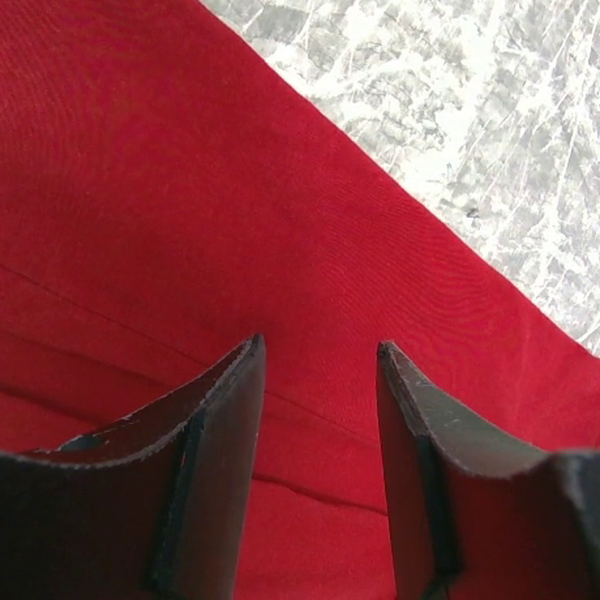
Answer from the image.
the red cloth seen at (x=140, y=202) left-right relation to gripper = left
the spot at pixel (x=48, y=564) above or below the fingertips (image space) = below
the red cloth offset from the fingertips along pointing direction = 5 cm
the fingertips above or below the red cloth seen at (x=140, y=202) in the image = below
